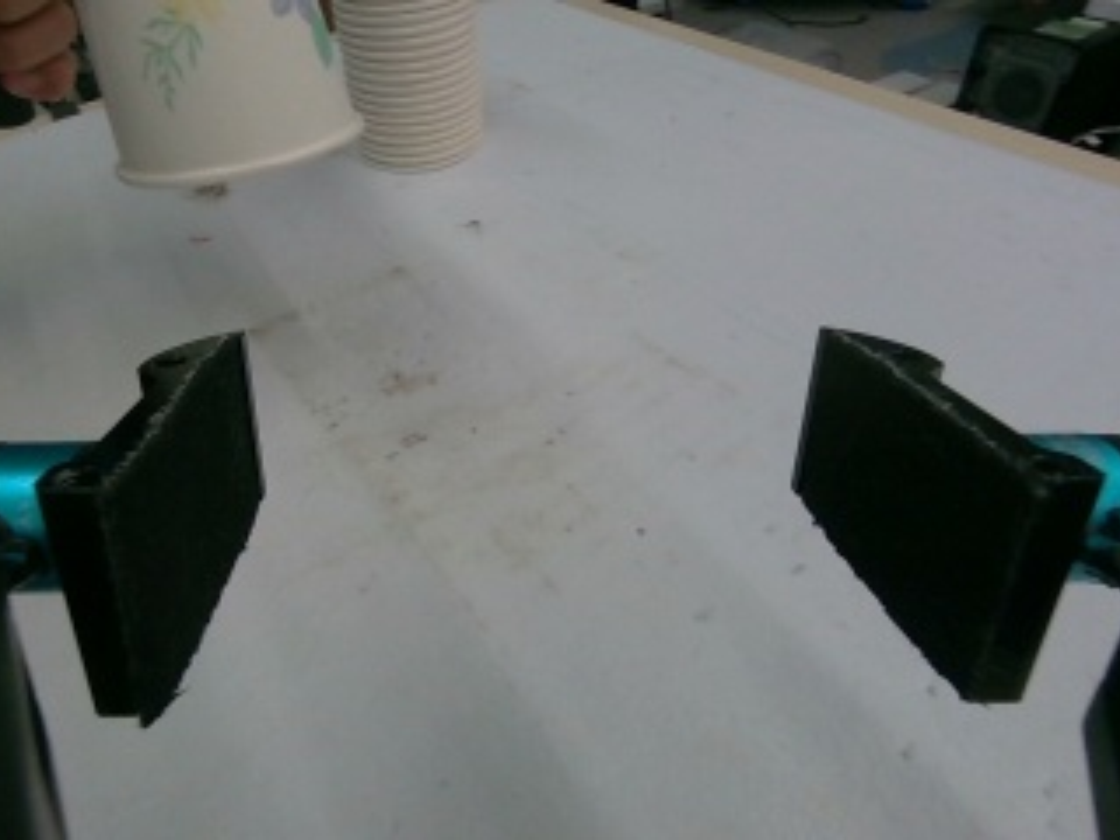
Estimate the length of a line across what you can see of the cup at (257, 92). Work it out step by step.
True size ≈ 6.1 cm
Edge pixels: (103, 92), (344, 92)
Size in the image = 344 − 103 = 241 px
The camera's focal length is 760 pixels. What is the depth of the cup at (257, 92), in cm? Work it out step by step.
Distance from the camera = focal length × true size / size in the image = 760 × 6.1 / 241 = 19.2 cm
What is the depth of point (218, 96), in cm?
18.8
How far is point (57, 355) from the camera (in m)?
0.316
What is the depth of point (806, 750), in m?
0.179
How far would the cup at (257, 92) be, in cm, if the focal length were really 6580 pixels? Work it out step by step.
Distance from the camera = focal length × true size / size in the image = 6580 × 6.1 / 241 = 166.5 cm
